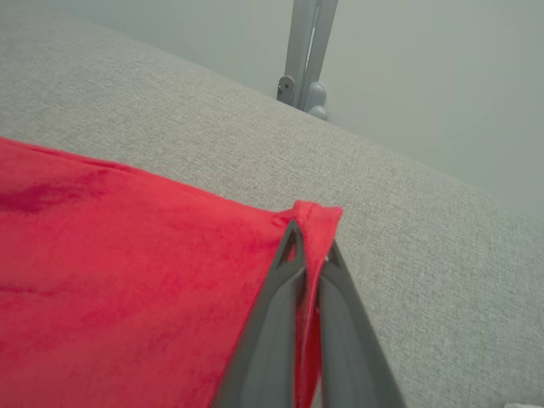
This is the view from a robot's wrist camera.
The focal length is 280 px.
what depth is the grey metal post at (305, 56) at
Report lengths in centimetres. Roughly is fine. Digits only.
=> 52
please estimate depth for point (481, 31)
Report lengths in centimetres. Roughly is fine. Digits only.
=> 36
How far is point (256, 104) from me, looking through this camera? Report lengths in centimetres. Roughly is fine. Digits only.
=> 28
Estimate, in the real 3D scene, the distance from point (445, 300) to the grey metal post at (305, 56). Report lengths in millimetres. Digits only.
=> 497
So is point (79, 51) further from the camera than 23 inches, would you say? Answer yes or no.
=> no
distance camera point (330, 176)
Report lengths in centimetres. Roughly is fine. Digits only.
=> 22
